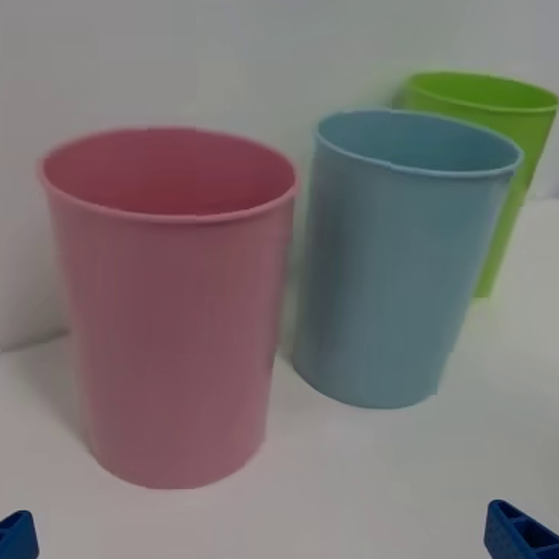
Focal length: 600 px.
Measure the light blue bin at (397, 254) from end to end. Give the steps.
Real span ≈ 26.9 cm
Edge pixels: (334, 398), (429, 114)
Apparent span = √((429 - 334)² + (398 - 114)²) = 299 px
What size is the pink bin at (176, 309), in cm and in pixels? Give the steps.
Real span ≈ 27.0 cm
Edge pixels: (159, 128), (221, 478)
Apparent span = √((221 - 159)² + (478 - 128)²) = 355 px
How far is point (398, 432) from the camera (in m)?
0.526
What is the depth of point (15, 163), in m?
0.489
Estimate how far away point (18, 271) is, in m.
0.541
